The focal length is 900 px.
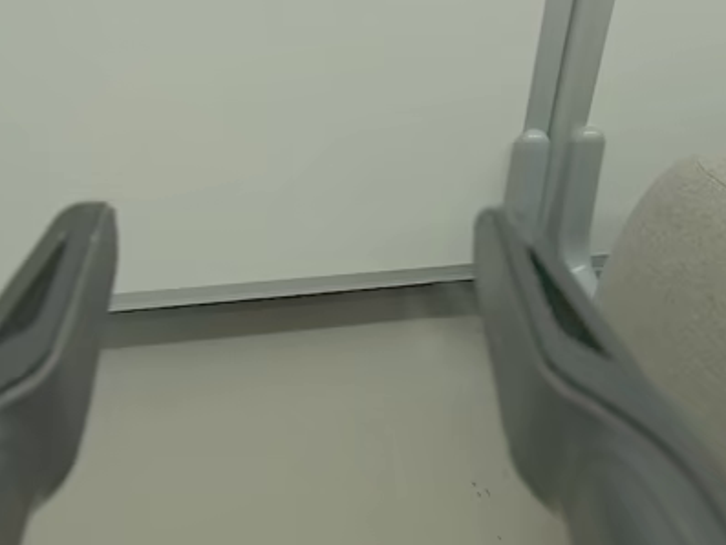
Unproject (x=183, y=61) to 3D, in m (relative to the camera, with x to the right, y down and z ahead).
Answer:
(-0.161, -0.193, 0.794)

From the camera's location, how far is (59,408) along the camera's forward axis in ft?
0.27

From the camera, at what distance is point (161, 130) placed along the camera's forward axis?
82.1 centimetres

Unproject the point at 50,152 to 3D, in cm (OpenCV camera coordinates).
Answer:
(-28.5, -11.0, 79.7)

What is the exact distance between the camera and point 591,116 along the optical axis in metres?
0.97

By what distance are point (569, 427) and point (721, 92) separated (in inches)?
39.94

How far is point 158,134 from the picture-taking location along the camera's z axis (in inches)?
32.40

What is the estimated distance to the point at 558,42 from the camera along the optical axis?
912 millimetres

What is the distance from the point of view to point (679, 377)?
65.3 cm

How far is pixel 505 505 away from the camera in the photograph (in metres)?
0.82

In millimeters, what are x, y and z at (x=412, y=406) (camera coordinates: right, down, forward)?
(49, 132, 926)

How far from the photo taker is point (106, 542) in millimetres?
739

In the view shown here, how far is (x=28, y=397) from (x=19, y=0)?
2.414 ft

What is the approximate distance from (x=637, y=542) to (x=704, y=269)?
602 mm

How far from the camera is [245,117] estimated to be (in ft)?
2.77
